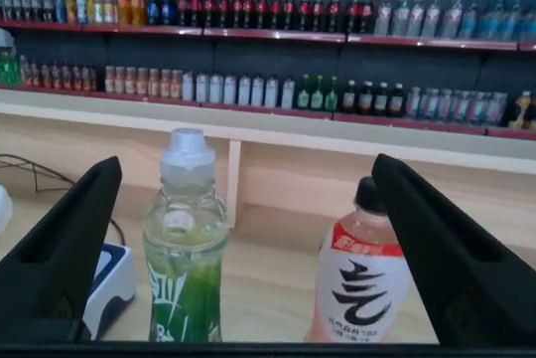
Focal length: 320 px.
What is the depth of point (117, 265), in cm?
37.9
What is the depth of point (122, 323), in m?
0.379
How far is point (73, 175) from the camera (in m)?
0.758
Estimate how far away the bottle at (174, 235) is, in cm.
25.8
